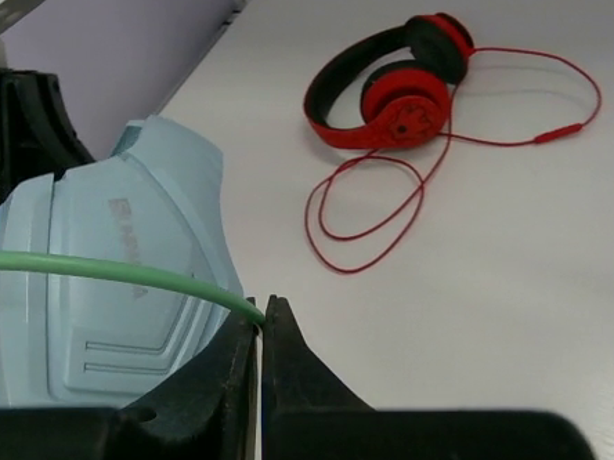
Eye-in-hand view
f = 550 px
| the spot at [188, 267] depth from viewpoint | 19 centimeters |
| nearer of the spot at [499, 375] and the spot at [65, 195] | the spot at [65, 195] |
| the spot at [448, 231] distance to camera | 51 centimeters |
| larger camera distance the spot at [68, 194] or the spot at [237, 199] | the spot at [237, 199] |
